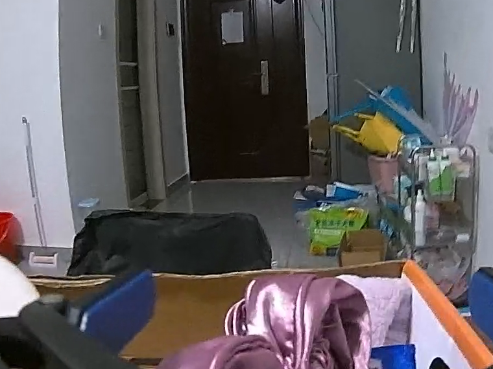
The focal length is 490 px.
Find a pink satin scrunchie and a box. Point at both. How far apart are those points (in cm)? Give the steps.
Pink satin scrunchie: at (296, 342), depth ~ 16.7 cm
Box: at (361, 246), depth ~ 200.7 cm
Gap in the image plane ~ 37.0 cm
Depth gap = 200.7 - 16.7 = 184.0 cm
Distance = sqrt(gap in the image plane**2 + depth gap**2) = sqrt(37.0**2 + 184.0**2) = 187.7 cm
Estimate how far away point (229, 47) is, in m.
4.580
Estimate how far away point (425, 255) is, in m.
1.890
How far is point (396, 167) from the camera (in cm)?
226.3
